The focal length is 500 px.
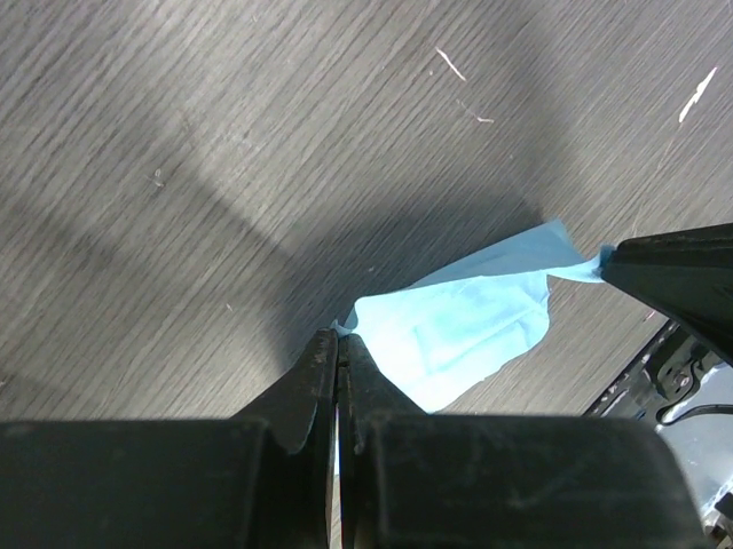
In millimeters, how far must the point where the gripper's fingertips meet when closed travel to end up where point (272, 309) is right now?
30

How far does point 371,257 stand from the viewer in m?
0.180

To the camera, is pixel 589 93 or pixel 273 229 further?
pixel 589 93

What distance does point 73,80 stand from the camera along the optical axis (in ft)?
0.359

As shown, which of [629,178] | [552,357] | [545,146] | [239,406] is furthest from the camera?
[552,357]

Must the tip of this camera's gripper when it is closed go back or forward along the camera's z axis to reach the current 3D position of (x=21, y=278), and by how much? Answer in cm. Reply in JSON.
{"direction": "back", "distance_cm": 2.7}

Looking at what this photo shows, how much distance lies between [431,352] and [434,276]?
43 millimetres

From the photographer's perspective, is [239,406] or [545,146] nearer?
[239,406]

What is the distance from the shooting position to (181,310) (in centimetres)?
15.0

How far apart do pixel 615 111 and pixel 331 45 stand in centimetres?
13.7

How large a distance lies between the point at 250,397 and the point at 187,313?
4.6 cm

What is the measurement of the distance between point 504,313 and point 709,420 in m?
0.396

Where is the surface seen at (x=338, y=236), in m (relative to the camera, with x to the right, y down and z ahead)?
(-0.010, -0.013, 0.168)

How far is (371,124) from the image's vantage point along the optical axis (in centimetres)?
15.5

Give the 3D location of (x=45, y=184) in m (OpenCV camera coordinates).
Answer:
(-0.078, -0.022, 0.116)

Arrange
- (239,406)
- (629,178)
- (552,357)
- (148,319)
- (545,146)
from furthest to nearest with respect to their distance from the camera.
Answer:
(552,357) → (629,178) → (545,146) → (239,406) → (148,319)

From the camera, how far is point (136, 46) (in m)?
0.113

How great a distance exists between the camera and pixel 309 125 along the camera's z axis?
0.144 m

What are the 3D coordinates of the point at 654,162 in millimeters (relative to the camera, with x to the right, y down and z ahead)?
(139, -54, 245)

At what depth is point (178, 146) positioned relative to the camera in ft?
0.420

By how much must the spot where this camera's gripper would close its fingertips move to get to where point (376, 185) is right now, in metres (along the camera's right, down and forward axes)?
(0.013, -0.048, 0.017)

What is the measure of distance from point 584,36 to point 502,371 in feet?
0.519

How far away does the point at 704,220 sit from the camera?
299 millimetres

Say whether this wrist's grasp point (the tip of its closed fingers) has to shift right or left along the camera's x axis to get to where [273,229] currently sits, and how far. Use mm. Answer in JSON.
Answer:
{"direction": "left", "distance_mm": 20}

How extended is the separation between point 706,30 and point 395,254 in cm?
17.0

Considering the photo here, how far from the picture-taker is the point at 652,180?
0.250 meters

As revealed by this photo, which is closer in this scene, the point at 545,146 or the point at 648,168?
the point at 545,146
